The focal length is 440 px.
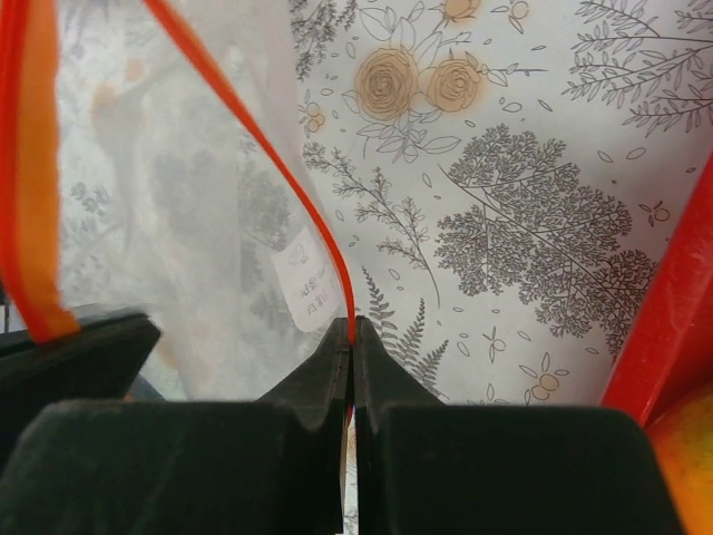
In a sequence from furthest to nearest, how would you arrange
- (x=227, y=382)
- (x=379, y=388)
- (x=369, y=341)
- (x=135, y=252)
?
(x=135, y=252), (x=227, y=382), (x=369, y=341), (x=379, y=388)

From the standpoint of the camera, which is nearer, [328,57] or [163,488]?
[163,488]

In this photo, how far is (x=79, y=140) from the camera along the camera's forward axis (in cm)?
41.4

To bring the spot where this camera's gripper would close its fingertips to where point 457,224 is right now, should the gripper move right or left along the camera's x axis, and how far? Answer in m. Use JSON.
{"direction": "right", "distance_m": 0.057}

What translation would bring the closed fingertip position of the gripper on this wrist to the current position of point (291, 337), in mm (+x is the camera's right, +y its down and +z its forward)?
(-47, 28, 171)

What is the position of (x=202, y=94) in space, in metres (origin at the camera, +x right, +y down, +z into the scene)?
(-0.114, -0.131, 0.320)

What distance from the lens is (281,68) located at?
0.283 m

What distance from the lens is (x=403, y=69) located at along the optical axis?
0.787 ft

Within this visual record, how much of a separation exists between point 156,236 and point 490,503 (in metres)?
0.399

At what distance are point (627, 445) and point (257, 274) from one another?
308 mm

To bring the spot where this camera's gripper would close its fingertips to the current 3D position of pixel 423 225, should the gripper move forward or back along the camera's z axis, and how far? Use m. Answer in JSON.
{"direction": "forward", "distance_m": 0.102}

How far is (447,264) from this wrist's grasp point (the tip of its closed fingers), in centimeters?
11.5

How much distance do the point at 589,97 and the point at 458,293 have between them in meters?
0.116

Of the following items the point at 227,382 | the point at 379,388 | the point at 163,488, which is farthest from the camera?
the point at 227,382

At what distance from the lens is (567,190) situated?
0.210 meters

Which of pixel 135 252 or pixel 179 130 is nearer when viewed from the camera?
pixel 179 130

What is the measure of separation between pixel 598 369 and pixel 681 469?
0.063m

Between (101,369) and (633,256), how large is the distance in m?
0.227

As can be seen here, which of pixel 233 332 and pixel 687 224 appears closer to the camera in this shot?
pixel 687 224

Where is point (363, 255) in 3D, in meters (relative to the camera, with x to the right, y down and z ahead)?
(0.004, -0.010, 0.276)

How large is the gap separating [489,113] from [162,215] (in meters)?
0.278

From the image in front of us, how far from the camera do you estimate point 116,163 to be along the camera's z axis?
0.390m

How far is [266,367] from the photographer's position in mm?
339

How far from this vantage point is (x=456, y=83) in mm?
227

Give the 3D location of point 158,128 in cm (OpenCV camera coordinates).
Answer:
(-16.0, -11.6, 35.2)

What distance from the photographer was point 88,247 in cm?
44.1

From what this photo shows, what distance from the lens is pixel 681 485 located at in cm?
15.9
